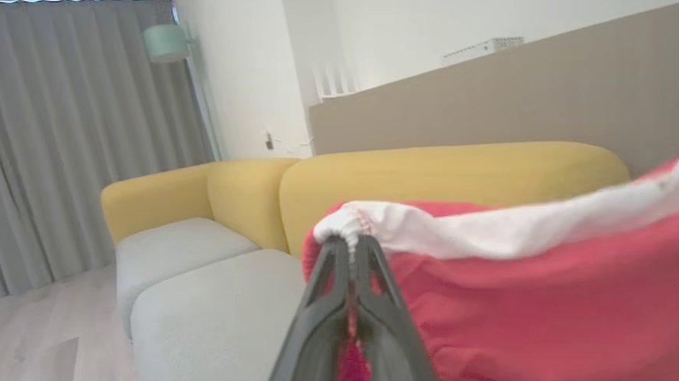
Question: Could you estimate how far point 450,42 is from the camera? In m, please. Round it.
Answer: 1.35m

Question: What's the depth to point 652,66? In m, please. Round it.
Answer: 0.67m

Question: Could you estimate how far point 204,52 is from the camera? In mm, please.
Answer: 2917mm

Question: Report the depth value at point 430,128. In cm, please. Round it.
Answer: 117cm

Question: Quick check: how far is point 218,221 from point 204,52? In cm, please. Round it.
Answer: 136cm

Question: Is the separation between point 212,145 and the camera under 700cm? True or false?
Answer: true

